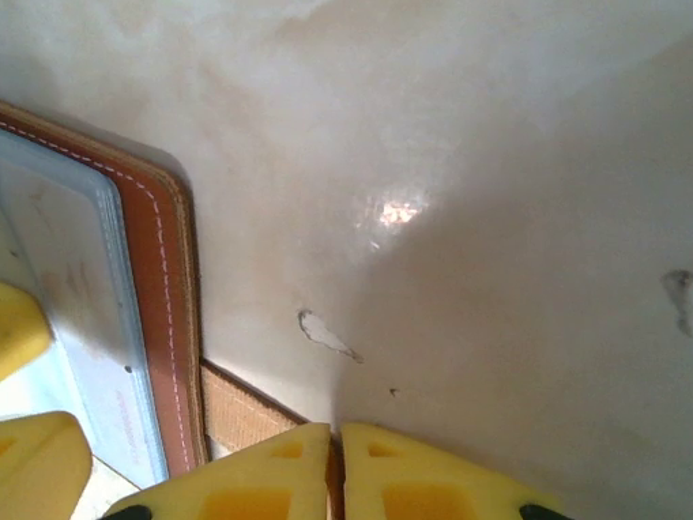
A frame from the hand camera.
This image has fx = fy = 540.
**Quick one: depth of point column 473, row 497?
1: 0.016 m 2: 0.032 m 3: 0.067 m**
3

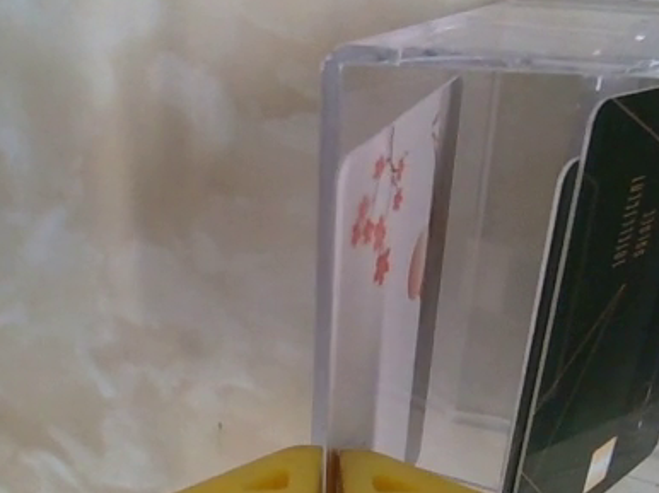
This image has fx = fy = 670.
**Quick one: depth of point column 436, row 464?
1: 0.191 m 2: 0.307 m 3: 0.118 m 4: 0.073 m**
1

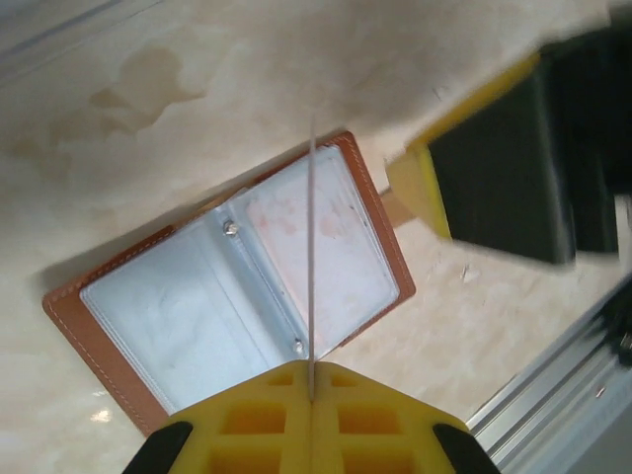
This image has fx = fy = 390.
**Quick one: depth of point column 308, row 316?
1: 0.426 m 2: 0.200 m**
2

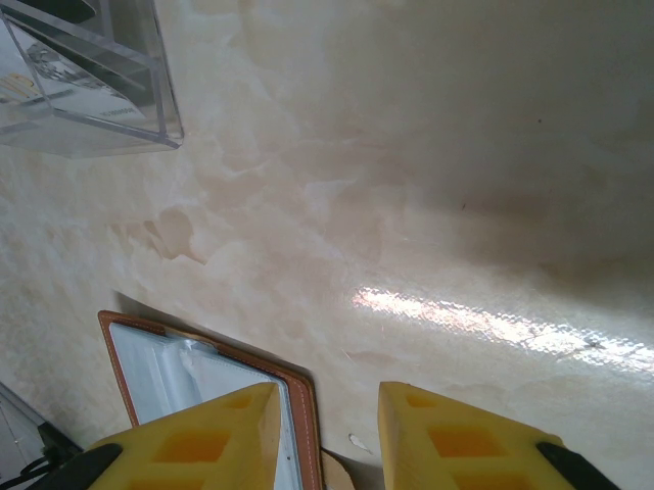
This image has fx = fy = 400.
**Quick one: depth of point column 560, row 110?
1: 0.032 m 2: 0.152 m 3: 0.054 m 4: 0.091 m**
4

